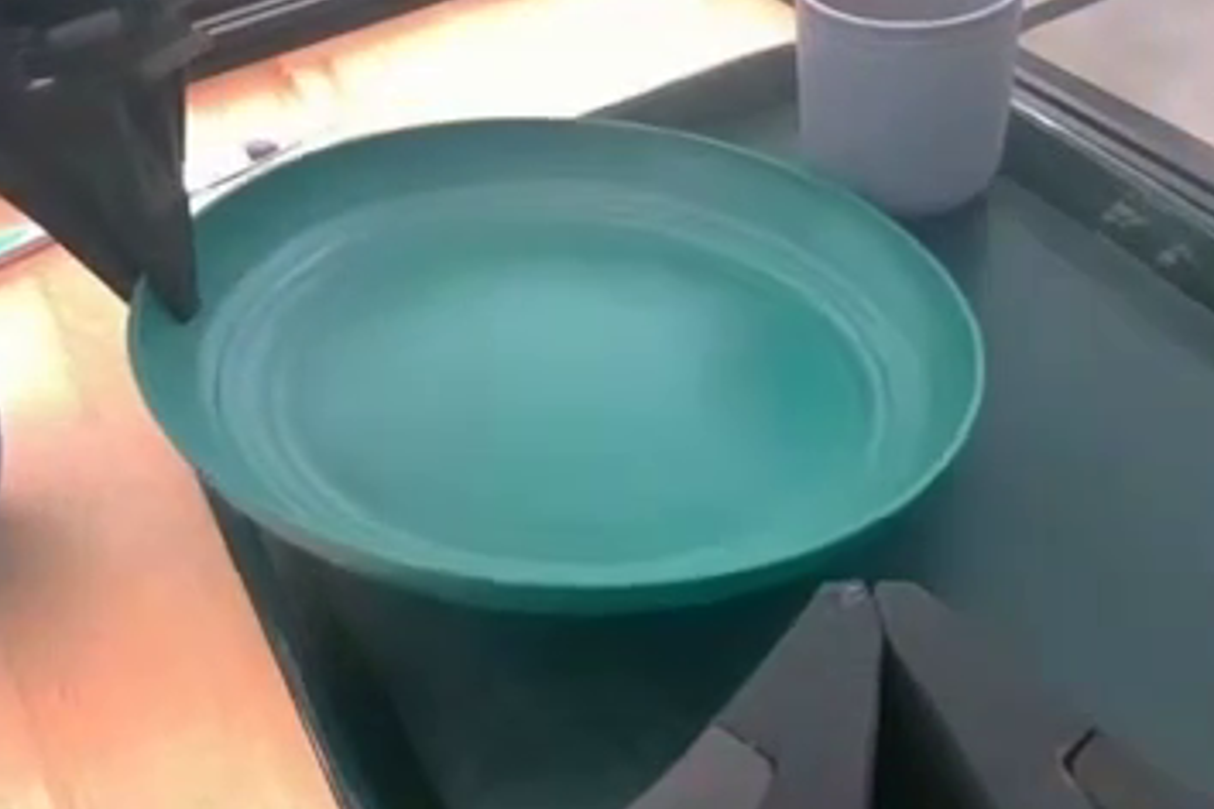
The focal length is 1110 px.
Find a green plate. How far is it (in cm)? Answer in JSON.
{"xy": [567, 371], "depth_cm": 38.0}
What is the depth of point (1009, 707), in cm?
7.8
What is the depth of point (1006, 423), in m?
0.370
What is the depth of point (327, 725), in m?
0.296
